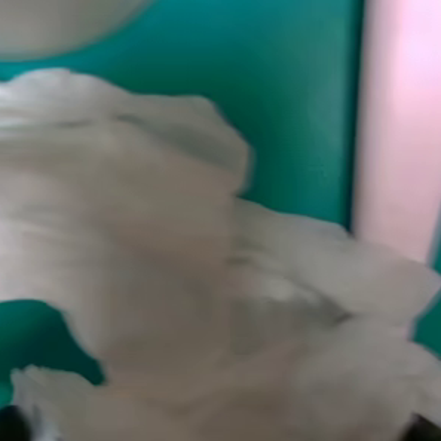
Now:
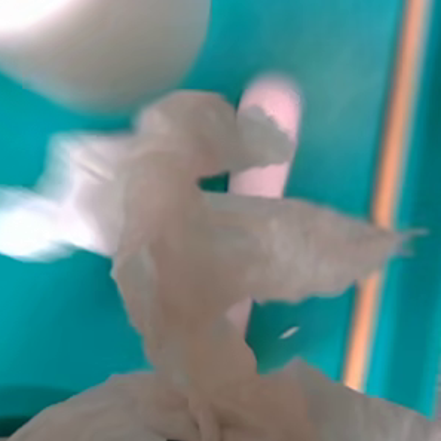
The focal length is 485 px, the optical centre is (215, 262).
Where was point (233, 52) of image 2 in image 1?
out of view
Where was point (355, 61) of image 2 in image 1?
out of view
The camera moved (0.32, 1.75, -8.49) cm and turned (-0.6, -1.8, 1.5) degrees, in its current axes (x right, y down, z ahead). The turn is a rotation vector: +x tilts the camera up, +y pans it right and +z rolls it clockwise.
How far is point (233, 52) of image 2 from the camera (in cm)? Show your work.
In image 1: out of view, so can't triangulate
Depth by eye ≈ 17.0 cm
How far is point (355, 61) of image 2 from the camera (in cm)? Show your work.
In image 1: out of view, so can't triangulate
Depth by eye ≈ 16.7 cm
